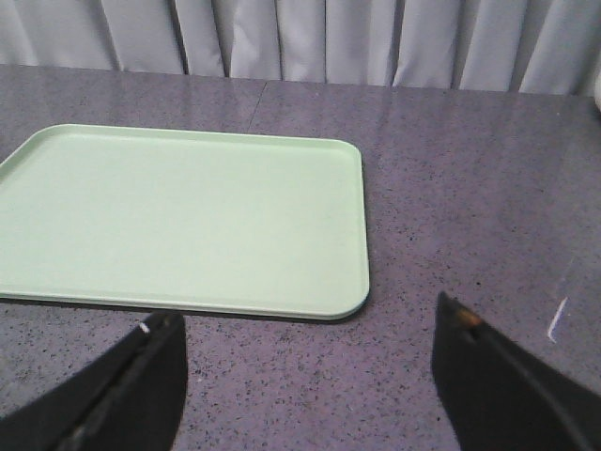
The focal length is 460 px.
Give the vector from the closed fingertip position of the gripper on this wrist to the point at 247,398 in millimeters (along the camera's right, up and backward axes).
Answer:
(-35, -85, -178)

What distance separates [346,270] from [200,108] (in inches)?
13.77

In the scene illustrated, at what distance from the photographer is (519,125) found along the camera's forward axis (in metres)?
0.601

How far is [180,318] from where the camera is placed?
0.113 metres

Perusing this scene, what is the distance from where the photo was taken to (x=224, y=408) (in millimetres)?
289

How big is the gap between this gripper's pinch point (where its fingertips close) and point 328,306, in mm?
238

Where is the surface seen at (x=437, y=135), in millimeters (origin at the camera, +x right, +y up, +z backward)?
(173, 98, -576)

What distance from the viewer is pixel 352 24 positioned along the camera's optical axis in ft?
2.123

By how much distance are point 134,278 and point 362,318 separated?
0.182 metres

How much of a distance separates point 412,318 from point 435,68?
45.1cm

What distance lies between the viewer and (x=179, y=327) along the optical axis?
111mm

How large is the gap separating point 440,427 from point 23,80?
27.87 inches

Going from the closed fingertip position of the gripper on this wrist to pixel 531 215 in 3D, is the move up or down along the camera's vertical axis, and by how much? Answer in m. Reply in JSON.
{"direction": "up", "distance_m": 0.031}

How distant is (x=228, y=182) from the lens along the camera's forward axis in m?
0.477

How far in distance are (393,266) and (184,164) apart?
0.252 metres

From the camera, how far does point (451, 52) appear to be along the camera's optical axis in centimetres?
65.9

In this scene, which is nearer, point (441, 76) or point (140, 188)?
point (140, 188)

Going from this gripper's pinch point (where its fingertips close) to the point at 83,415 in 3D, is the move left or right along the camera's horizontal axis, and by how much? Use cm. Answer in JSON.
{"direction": "left", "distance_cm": 3.6}

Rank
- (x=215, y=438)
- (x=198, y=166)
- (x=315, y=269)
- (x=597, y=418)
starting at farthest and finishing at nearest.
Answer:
(x=198, y=166) → (x=315, y=269) → (x=215, y=438) → (x=597, y=418)

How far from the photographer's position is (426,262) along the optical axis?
0.395 meters

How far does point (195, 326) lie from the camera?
337mm

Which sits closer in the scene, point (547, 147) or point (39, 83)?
point (547, 147)

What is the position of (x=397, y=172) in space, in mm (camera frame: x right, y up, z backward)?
(110, 46, -507)

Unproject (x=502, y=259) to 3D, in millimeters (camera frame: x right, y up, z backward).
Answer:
(176, -39, -400)

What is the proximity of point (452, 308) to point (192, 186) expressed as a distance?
15.48 inches

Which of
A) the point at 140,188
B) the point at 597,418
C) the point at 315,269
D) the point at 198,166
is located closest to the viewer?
the point at 597,418

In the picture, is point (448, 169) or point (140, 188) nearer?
point (140, 188)
